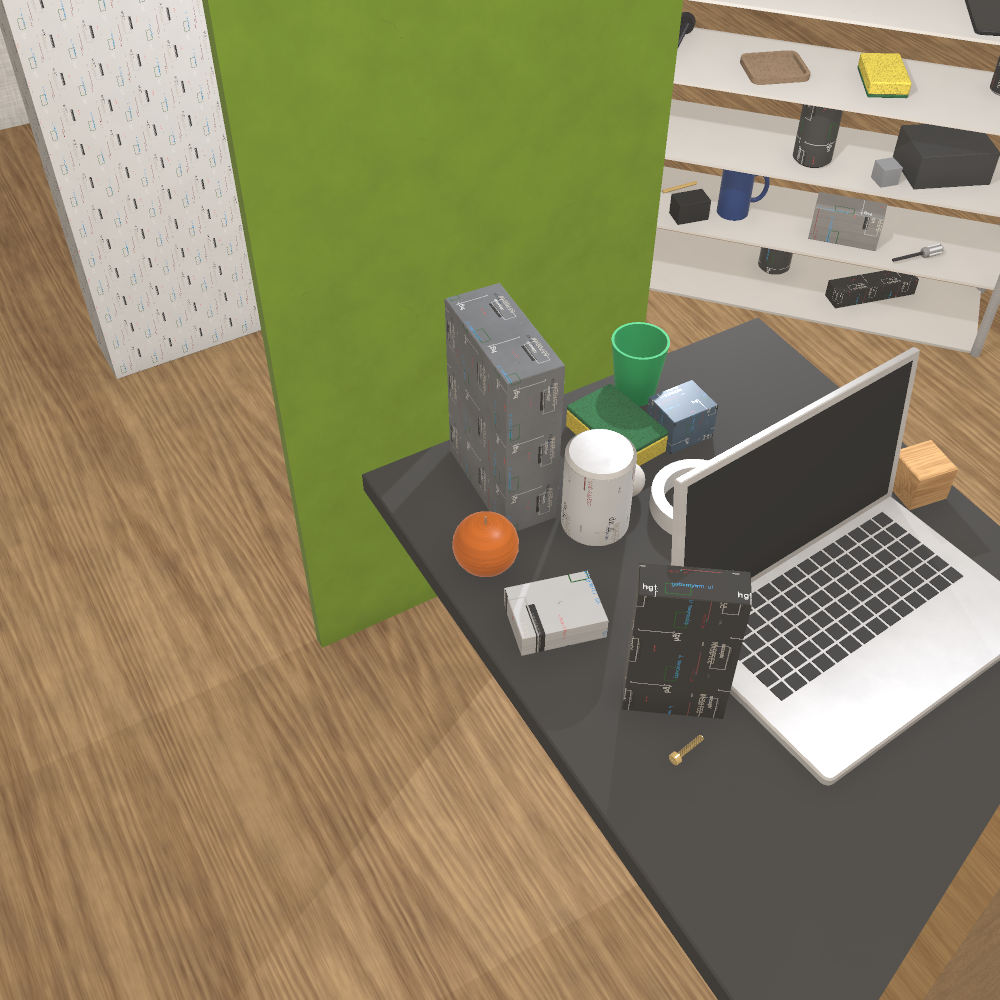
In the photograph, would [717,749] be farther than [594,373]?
No

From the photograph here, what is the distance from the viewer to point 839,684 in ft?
3.79

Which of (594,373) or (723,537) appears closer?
(723,537)

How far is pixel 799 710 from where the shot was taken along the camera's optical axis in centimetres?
113.5

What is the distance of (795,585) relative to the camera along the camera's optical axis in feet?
4.06

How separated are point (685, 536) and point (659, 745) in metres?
0.20

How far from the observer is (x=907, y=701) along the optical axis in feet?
3.75

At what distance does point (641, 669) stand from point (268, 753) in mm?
893

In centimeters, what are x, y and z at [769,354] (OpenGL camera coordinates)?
(33.8, 18.2, -150.8)

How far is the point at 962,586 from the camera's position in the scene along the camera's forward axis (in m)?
1.24

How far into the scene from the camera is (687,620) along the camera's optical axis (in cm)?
103.8

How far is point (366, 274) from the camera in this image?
4.905 ft

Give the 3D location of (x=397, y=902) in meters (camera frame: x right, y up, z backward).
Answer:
(-0.141, -0.555, -1.657)

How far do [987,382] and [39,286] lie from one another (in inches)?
78.44

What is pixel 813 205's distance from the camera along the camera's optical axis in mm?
2532

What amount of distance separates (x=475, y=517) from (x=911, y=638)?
1.482ft

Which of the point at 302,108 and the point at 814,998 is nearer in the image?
the point at 814,998
